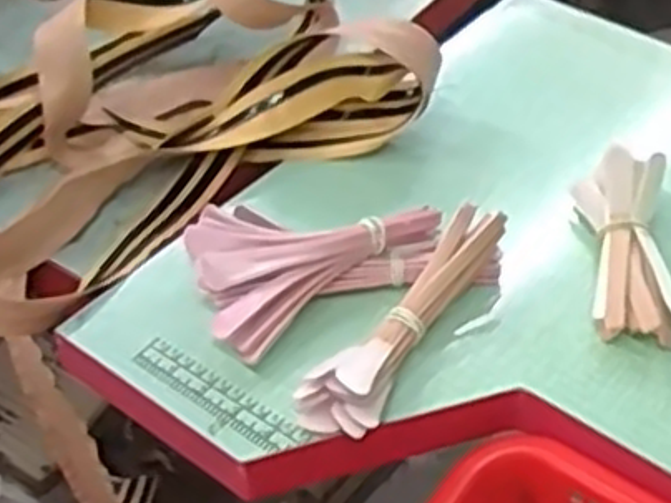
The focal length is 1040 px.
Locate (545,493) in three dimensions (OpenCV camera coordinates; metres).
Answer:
(0.124, 0.143, 0.596)

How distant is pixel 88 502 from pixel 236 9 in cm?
42.8

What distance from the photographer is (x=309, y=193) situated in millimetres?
738

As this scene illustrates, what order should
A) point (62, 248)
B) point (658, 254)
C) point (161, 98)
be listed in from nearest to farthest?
point (658, 254) < point (62, 248) < point (161, 98)

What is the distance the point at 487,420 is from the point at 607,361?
0.267ft

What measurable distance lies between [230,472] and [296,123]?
0.274m

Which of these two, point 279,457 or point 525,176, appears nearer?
point 279,457

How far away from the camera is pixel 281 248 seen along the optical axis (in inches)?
24.73

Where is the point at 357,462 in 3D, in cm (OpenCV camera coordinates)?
(1.2, 11.7, 57.1)

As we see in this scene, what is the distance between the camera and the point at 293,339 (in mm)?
614

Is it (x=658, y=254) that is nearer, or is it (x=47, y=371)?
(x=658, y=254)

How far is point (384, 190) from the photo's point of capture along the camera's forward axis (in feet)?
2.439

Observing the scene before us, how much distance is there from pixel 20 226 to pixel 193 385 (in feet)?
0.582

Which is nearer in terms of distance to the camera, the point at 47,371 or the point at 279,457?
the point at 279,457

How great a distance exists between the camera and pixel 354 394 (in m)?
0.550

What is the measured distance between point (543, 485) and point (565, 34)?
0.387 meters

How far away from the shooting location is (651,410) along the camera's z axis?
1.868ft

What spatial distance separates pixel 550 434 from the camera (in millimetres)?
579

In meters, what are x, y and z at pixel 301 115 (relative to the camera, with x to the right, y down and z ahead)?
(-0.023, -0.095, 0.742)

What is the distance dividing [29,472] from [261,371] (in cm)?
84.0

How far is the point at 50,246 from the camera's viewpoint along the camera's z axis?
2.324ft

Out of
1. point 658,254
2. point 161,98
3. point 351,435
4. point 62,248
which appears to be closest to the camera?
point 351,435

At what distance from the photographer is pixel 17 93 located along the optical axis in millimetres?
780
